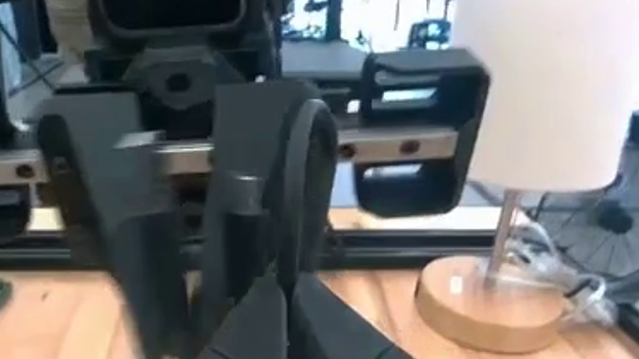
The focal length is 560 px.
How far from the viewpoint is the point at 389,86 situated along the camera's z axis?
169 mm

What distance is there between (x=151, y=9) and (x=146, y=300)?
0.095 meters

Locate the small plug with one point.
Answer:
(297, 188)

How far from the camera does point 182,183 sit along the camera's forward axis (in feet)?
0.567

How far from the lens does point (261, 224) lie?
13.1cm

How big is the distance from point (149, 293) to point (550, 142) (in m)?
0.447

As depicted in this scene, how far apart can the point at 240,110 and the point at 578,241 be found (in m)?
2.607

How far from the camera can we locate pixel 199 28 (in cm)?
17.4

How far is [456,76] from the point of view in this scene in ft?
0.566

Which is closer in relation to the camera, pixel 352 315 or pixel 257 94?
pixel 352 315

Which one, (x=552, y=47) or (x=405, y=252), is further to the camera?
(x=405, y=252)

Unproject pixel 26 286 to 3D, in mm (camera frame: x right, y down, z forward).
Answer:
(-342, 125, 600)

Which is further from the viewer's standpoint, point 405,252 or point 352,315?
point 405,252

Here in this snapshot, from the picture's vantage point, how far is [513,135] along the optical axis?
50.4 cm

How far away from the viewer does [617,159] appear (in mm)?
532

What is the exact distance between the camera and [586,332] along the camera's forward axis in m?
0.617

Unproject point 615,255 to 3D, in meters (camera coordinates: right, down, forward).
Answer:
(1.169, 0.311, 2.424)

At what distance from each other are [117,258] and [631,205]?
296.1 cm
